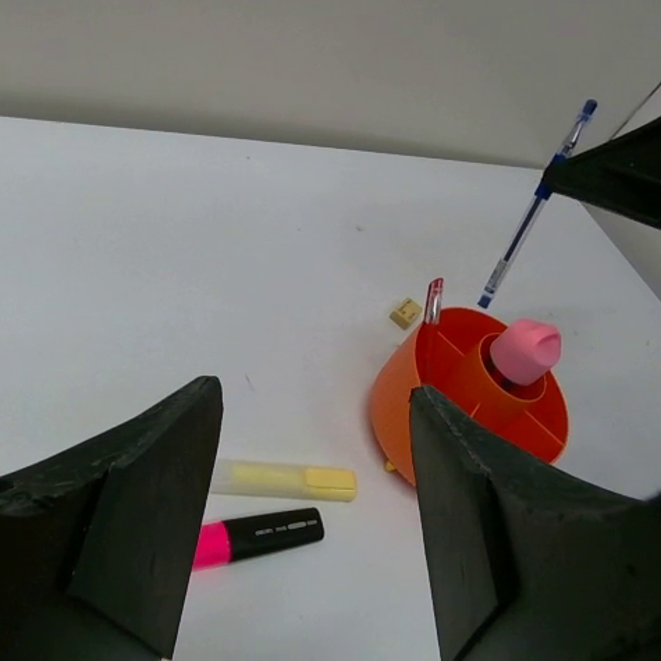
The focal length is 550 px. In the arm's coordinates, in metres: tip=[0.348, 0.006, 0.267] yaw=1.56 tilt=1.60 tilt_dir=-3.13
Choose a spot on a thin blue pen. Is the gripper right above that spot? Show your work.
Thin blue pen: pixel (543, 194)
Going straight down, the gripper lands at: (156, 615)
Offset right in the image ≈ 0.167 m
Offset up in the image ≈ 0.226 m
Image right, in the arm's axes = (cos(yaw), sin(yaw)) = (cos(1.56), sin(1.56)) = (0.011, 1.000)
Image up, in the arm's axes = (-sin(yaw), cos(yaw)) = (-1.000, 0.011)
Move = offset right · image right + offset up · image up = 0.167 · (0.011, 1.000) + 0.226 · (-1.000, 0.011) = (-0.224, 0.169) m
Goal = tip + move = (0.348, 0.006) + (-0.224, 0.169) = (0.124, 0.175) m
Distance to move = √((-0.224)² + 0.169²) = 0.281 m
Lined up (within 0.02 m)? 0.281 ≥ 0.02, so no
